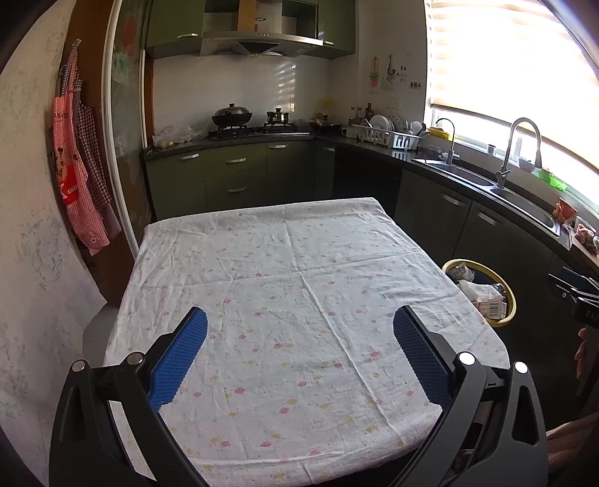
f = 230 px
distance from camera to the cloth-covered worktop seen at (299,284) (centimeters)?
36.8 cm

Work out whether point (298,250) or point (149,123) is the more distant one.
Point (149,123)

